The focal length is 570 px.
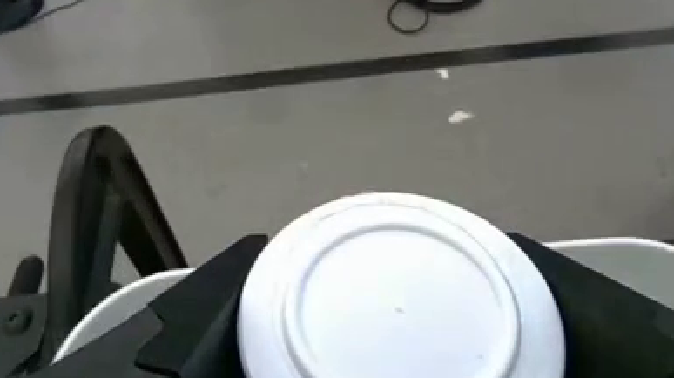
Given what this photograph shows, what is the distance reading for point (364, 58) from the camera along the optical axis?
64.48 inches

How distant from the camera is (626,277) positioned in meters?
0.116

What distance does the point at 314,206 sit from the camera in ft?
4.315

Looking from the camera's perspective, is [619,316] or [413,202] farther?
[413,202]

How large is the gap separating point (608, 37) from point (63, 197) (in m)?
1.714

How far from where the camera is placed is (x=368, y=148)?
141.2 cm

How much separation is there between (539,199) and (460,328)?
49.60 inches

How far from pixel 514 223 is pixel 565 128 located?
330 mm

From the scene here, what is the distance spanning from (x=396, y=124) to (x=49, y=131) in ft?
3.188

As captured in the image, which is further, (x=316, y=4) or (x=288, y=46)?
(x=316, y=4)

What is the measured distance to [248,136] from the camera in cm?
148.0

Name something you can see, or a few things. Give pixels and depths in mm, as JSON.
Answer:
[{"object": "white lid", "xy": [401, 321], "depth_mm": 84}]

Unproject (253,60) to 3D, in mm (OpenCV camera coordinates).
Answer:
(-252, -388, 1683)

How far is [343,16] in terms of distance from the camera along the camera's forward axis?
177.3 cm

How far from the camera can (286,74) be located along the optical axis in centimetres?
162.5

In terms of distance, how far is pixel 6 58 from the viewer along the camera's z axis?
1.812m

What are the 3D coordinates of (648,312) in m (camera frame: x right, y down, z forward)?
(0.040, 0.016, 0.073)

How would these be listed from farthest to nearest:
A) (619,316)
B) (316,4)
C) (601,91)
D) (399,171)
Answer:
1. (316,4)
2. (601,91)
3. (399,171)
4. (619,316)
